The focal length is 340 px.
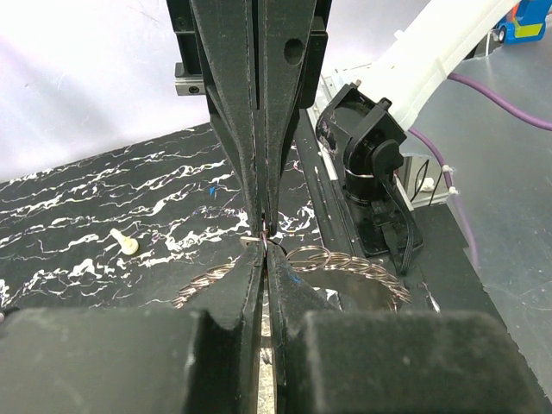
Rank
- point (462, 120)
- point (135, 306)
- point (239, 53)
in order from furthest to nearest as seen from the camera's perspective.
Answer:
point (462, 120) > point (135, 306) > point (239, 53)

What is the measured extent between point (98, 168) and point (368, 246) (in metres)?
0.51

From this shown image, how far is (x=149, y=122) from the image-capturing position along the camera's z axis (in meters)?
0.65

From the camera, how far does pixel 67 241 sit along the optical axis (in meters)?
0.54

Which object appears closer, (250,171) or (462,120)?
(250,171)

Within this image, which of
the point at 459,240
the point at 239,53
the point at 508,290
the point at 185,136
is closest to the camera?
the point at 239,53

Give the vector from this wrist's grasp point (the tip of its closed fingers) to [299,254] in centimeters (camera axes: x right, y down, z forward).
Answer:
(4.0, 3.8, 27.8)

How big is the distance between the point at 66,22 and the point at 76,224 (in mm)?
309

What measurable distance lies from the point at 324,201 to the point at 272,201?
332 mm

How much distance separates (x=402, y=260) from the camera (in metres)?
0.39

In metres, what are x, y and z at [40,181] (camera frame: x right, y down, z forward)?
(-0.445, -0.055, 0.650)

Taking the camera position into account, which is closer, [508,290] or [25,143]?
[508,290]

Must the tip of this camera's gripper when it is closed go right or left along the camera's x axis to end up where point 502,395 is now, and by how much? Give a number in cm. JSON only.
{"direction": "right", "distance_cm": 2.2}

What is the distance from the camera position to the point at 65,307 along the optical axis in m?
0.46

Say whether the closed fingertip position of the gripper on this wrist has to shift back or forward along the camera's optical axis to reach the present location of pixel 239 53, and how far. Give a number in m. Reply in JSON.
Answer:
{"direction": "back", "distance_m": 0.019}

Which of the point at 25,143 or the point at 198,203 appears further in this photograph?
the point at 25,143

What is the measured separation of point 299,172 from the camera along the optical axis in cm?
51.1

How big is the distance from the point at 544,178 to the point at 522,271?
0.455ft

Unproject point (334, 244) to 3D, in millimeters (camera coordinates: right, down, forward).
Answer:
(82, 44, 429)

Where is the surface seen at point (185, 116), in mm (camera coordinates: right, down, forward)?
(-160, -179, 644)

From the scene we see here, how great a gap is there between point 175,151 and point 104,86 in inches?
6.39

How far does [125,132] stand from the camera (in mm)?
662

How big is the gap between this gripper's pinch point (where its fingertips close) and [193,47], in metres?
0.11

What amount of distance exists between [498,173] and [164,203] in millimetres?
476

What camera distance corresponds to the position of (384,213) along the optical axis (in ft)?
1.39

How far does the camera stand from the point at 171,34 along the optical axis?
1.742 ft

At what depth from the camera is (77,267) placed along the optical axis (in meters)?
0.50
